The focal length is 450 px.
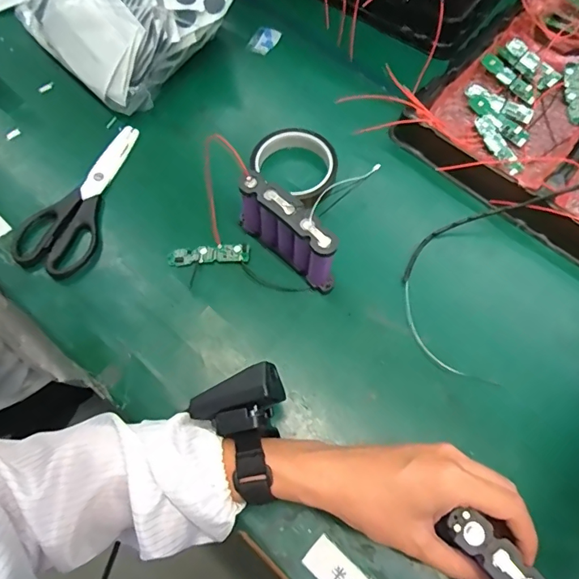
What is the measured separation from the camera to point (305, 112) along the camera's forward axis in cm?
55.9

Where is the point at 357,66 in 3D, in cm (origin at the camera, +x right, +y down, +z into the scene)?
(8.5, -27.7, 56.2)

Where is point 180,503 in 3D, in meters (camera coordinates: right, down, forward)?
(-0.075, 0.147, 0.311)

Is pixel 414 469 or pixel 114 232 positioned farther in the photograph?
pixel 114 232

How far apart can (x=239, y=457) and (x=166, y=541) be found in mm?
77

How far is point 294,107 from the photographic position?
565mm

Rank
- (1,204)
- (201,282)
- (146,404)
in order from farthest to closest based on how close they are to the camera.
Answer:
(1,204)
(201,282)
(146,404)

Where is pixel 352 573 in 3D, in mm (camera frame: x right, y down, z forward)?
(49, 222, 355)

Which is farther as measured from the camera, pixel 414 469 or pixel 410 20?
pixel 410 20

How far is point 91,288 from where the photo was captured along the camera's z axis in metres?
0.451

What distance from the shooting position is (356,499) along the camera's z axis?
1.005 ft

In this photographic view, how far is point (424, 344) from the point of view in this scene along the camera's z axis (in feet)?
1.392

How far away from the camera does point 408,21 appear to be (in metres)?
0.590

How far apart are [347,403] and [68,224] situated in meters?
0.338

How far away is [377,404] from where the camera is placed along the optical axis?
0.409 meters

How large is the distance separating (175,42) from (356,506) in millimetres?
518

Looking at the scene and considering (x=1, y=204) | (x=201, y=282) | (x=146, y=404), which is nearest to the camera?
(x=146, y=404)

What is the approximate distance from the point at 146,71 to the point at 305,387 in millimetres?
400

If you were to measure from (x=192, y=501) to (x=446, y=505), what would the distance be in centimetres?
17.0

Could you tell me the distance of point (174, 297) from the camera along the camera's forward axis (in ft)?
1.478

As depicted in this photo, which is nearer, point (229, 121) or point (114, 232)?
point (114, 232)

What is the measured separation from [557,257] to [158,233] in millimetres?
414

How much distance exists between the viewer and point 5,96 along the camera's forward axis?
0.569 meters
